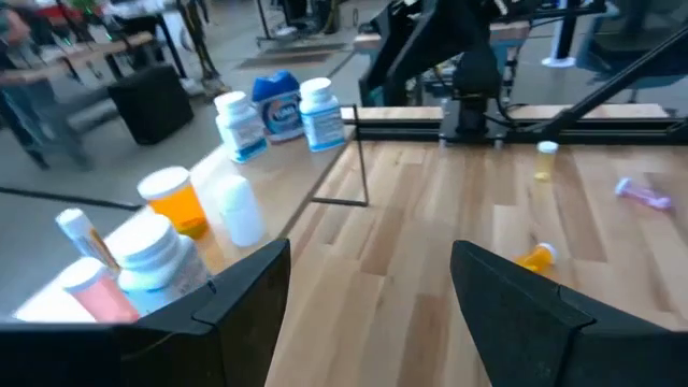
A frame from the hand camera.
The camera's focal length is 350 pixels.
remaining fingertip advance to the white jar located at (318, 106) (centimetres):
35
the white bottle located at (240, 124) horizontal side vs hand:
left
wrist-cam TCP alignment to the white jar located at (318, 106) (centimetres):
left by 5 / up by 1
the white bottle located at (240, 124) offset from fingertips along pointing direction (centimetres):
35
